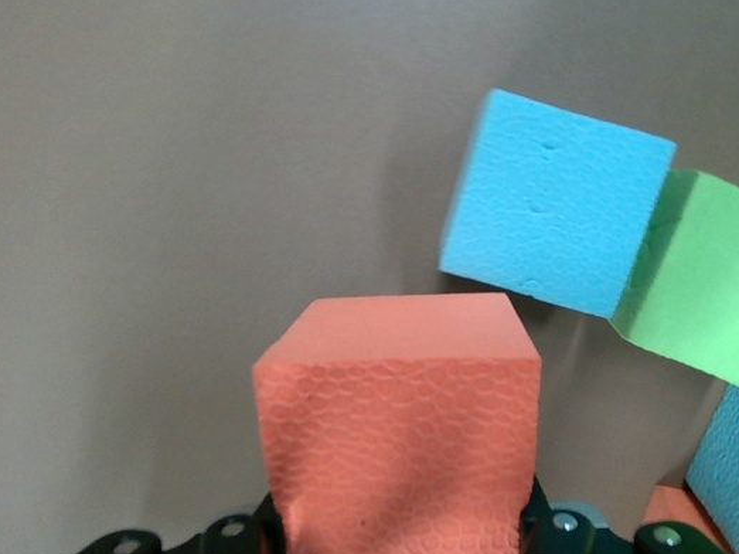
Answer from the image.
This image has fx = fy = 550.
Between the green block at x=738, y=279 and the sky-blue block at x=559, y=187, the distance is 6.7 cm.
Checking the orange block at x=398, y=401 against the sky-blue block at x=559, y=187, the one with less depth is the orange block.
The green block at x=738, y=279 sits 17.7 cm from the camera.
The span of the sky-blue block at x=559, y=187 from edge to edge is 6.0 cm.
